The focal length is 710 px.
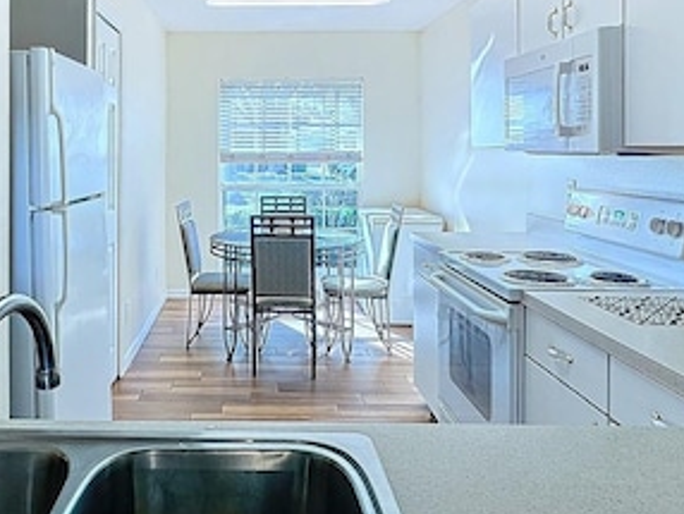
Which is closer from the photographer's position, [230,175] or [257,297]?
[257,297]

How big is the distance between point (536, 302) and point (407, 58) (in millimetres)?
4526

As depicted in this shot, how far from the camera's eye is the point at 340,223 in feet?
21.5

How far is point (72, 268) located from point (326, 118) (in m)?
4.21

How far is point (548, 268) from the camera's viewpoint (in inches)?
109

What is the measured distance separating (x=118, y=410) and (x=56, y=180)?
1.76m

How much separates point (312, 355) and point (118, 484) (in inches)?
137

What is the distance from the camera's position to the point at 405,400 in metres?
4.11

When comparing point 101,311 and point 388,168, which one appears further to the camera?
point 388,168

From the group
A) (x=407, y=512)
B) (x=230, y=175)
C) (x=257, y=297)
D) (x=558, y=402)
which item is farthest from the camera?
(x=230, y=175)

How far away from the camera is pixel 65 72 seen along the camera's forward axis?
2366mm

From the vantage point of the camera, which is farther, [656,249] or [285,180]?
[285,180]

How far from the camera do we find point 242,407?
3.88m

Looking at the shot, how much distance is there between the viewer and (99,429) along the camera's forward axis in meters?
1.18

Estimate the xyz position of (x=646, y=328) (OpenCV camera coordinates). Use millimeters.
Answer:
(728, 157, 1909)

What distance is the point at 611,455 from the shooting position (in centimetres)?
114

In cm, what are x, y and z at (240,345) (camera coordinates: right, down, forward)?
(-74, 60, 503)

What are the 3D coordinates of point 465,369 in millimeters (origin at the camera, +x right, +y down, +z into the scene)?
(452, 413, 2937)

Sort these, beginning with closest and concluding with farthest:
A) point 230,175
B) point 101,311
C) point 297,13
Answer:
point 101,311 < point 297,13 < point 230,175

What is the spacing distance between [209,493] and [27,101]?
163 centimetres

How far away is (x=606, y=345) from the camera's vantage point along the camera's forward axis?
6.16ft

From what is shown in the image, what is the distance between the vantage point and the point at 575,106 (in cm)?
252

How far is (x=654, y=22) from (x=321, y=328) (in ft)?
12.0
